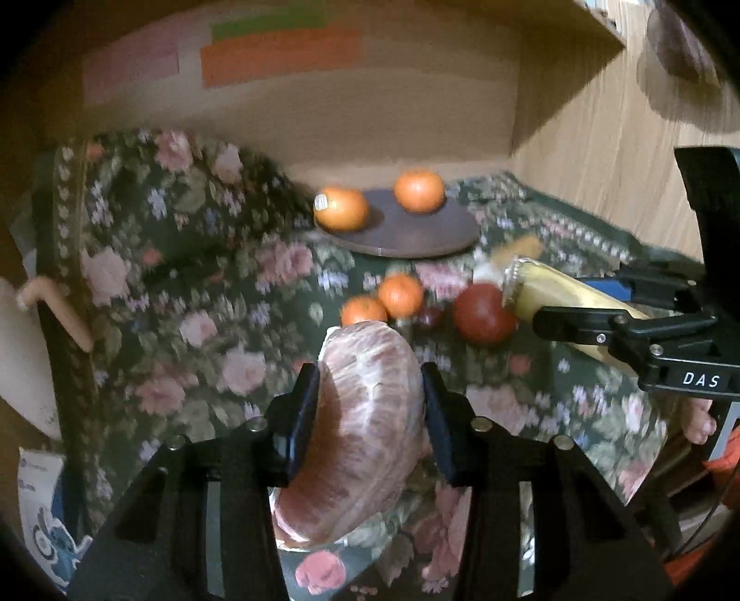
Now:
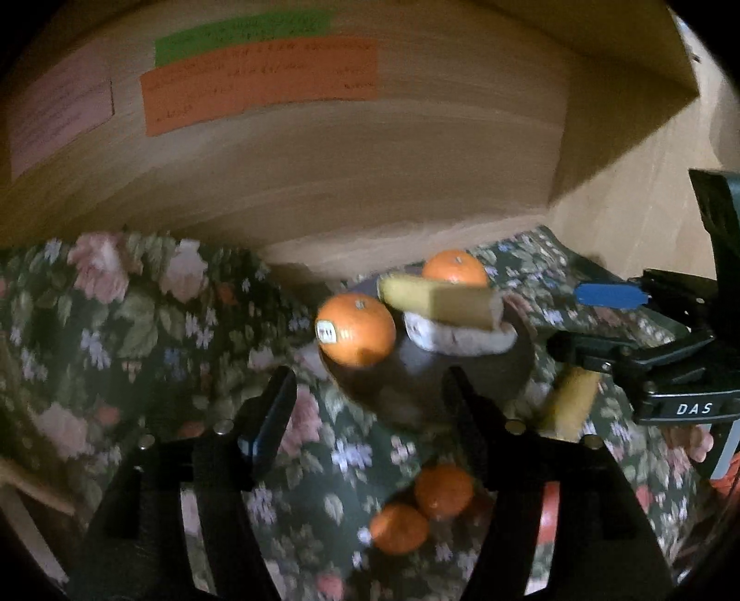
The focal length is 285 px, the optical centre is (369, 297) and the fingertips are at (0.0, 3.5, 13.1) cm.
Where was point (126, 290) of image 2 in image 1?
[189, 165]
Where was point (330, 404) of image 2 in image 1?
[320, 253]
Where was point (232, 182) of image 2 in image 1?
[259, 120]
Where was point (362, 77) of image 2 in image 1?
[351, 54]
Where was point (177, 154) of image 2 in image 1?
[221, 99]
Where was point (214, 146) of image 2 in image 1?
[247, 96]
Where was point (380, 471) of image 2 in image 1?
[353, 290]
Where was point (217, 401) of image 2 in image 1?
[236, 254]
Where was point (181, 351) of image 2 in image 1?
[218, 213]
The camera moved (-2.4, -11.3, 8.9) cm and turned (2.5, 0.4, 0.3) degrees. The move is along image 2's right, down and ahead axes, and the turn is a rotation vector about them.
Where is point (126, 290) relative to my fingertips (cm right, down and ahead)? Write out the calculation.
Match in image 1: (189, 165)
Lens distortion: too large to triangulate
Depth by eye ~ 13.1 cm
Right of the camera ~ -15.5 cm
Down from the camera ~ -0.5 cm
Offset = (right, down, depth) - fingertips = (-15.5, -0.5, 13.1) - (0.0, 3.5, 13.1) = (-15.5, -4.0, 0.0) cm
Between the fingers? no
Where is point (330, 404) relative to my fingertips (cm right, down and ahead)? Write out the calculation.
Match in image 1: (320, 253)
Lens distortion: small
Corrected for the turn = (320, 253) rotated by (-2.5, -0.4, -0.3) degrees = (318, 266)
Disparity in y = 266 - 404 = -138 px
Pixels from centre = 266 - 297 = -31 px
Depth = (focal length * move down - pixels from centre * move ahead) / disparity = (285 * (-11.3) - (-31) * 8.9) / (-138) = (-3220.5 - (-275.9)) / (-138) = -2944.6 / (-138) = 21.3 cm
Right of the camera ~ -3.1 cm
Down from the camera ~ 8.5 cm
Offset = (right, down, depth) - fingertips = (-3.1, 8.5, 21.3) - (0.0, 3.5, 13.1) = (-3.1, 5.0, 8.2) cm
Between the fingers? no
